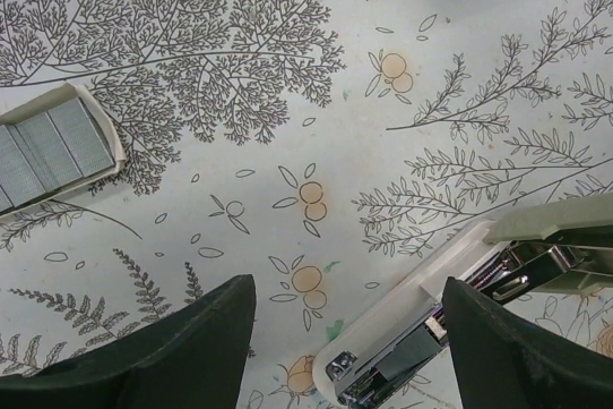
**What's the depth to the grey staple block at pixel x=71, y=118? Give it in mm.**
160 millimeters

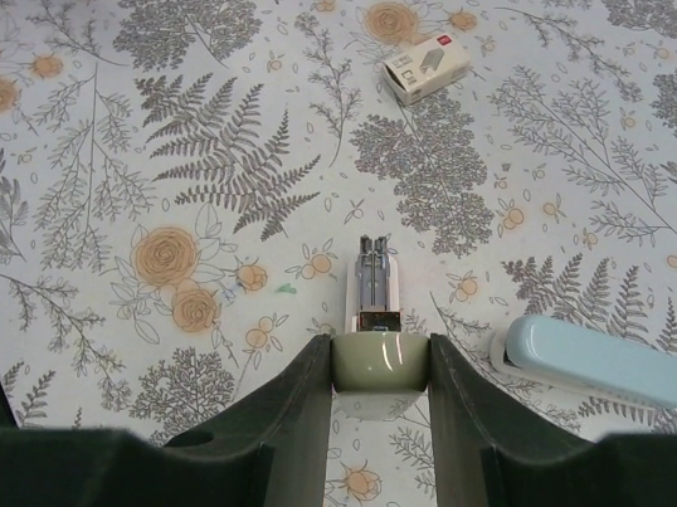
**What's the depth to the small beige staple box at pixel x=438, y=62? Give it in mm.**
340 millimeters

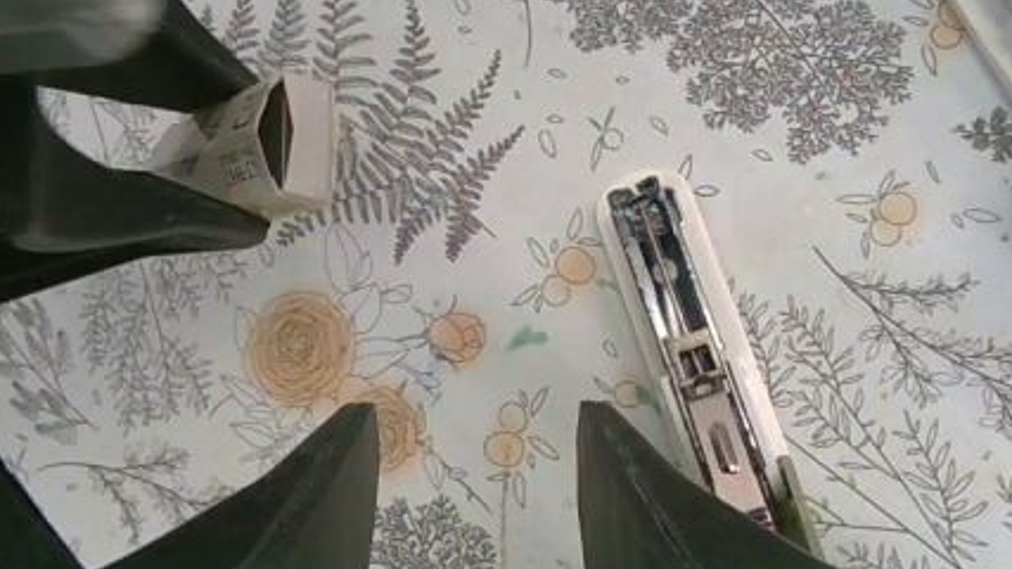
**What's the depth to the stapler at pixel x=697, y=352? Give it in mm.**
251 millimeters

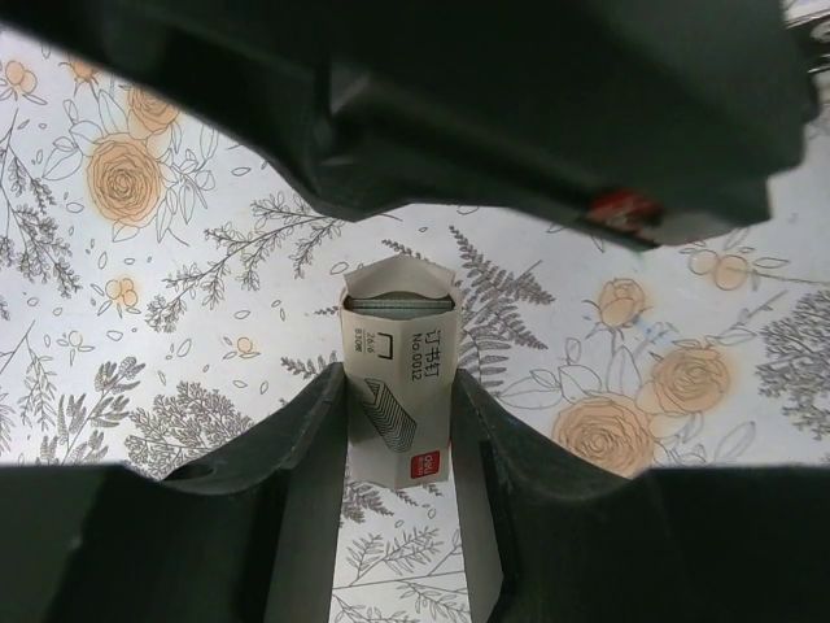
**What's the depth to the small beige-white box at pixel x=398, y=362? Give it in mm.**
123 millimeters

